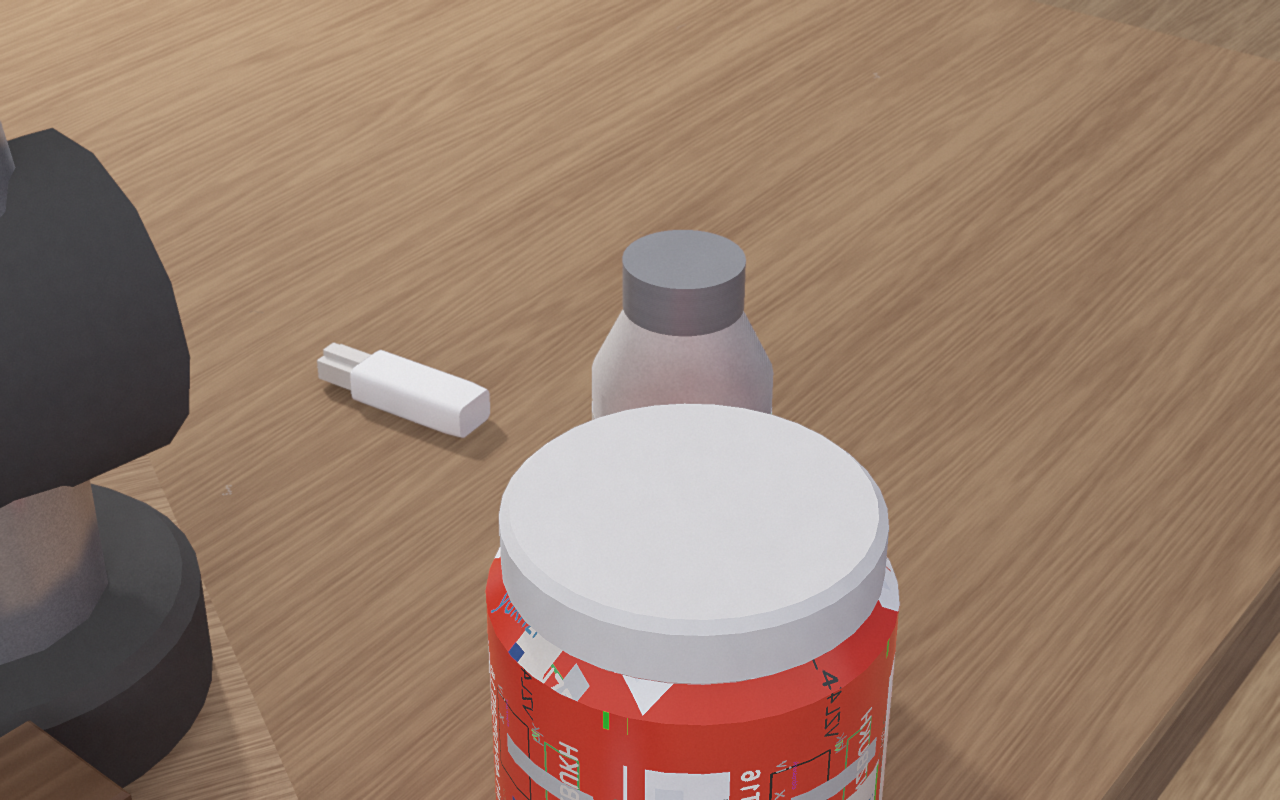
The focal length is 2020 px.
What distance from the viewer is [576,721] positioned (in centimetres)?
37.2

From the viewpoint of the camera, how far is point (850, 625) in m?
0.37

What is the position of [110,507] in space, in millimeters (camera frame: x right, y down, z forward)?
(-136, 28, 521)

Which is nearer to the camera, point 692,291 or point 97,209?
point 97,209

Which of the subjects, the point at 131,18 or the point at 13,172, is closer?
the point at 13,172

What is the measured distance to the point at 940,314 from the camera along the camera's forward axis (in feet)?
2.21

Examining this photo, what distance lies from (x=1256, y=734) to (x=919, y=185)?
3.365 ft

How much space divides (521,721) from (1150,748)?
188mm

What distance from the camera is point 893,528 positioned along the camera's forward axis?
0.57 meters

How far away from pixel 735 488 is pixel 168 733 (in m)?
0.17

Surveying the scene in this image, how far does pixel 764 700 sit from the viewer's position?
0.37 metres

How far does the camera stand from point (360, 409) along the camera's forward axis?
0.62 m

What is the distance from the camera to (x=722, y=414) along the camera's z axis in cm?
41.4

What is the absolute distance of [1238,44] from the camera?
2.83 metres

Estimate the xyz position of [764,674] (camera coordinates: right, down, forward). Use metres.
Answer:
(0.022, 0.050, 0.365)

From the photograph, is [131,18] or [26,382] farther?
[131,18]

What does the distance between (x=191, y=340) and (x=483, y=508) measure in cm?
13.8

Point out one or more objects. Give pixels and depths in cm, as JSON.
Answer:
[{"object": "plug", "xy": [407, 389], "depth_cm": 61.3}]
